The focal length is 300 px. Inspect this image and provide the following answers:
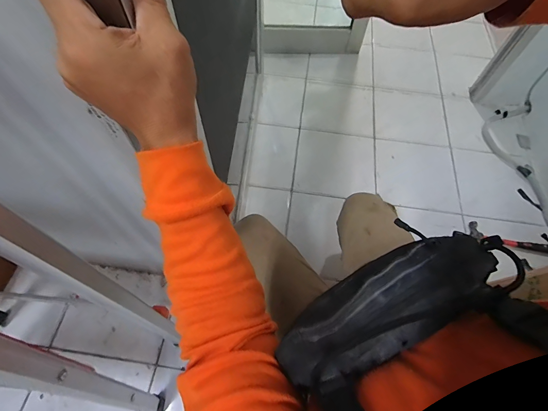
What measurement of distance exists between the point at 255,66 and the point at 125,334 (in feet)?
3.407

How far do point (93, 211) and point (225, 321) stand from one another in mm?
417

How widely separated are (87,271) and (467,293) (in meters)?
0.441

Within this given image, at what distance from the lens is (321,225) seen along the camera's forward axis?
102.2 centimetres

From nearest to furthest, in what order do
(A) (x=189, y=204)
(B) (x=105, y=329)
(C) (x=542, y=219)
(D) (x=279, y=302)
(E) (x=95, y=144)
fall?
1. (A) (x=189, y=204)
2. (E) (x=95, y=144)
3. (D) (x=279, y=302)
4. (B) (x=105, y=329)
5. (C) (x=542, y=219)

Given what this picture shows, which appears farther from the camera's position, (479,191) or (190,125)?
(479,191)

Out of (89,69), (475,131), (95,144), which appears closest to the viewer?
(89,69)

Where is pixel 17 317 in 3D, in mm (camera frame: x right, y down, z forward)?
(-730, 318, 861)

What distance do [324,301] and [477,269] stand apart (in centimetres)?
15.7

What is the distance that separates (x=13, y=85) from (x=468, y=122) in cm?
141.4

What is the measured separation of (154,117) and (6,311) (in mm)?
967

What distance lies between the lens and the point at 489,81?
1.268m

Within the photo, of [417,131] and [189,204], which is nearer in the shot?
[189,204]

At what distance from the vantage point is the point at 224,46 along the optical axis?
645 mm

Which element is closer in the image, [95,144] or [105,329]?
[95,144]

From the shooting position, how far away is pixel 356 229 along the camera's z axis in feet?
2.348

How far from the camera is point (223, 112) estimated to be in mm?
670

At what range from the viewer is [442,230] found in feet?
3.383

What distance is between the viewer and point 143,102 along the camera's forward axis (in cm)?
21.5

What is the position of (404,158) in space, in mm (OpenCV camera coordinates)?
(496, -179, 1148)

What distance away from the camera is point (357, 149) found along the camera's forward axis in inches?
45.46

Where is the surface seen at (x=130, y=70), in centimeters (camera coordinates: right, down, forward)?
(-9.5, -8.9, 20.0)

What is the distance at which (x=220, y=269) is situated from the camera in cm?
28.6
